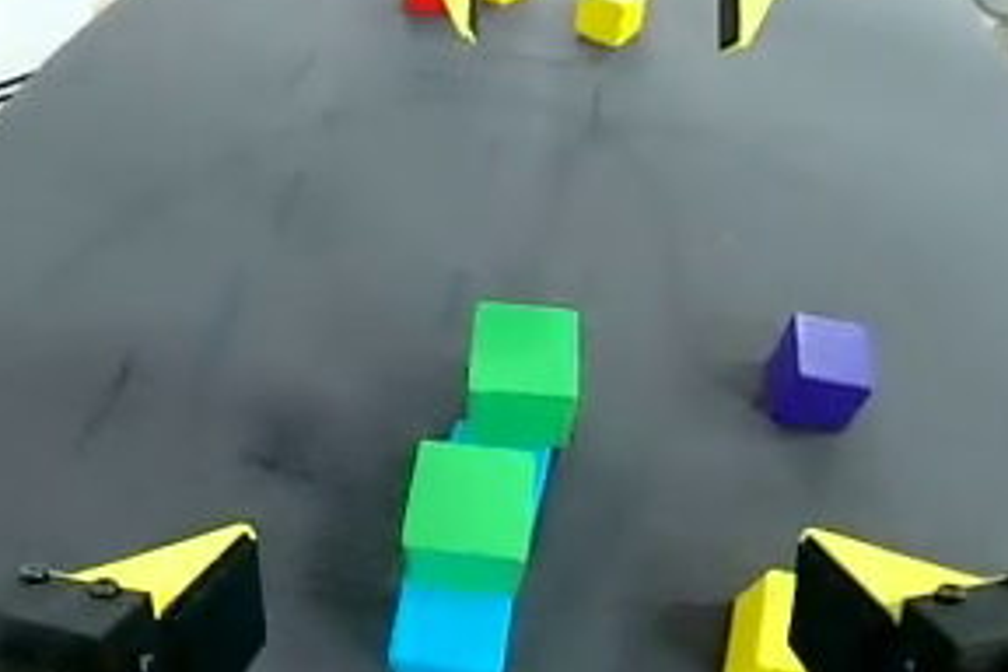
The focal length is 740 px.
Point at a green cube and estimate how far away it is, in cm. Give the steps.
Pixel: (526, 362)
Edge pixels: (469, 372), (577, 378)
Apparent size = √((577 − 469)² + (378 − 372)²) = 108 px
Real size ≈ 3.0 cm
Depth = focal length × real size / apparent size = 740 × 3.0 / 108 = 20.6 cm
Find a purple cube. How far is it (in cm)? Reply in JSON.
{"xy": [820, 376], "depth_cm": 24.5}
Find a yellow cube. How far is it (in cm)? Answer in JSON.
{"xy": [610, 8], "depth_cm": 41.4}
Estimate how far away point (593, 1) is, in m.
0.417
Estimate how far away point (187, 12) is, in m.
0.434
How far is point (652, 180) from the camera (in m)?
0.352
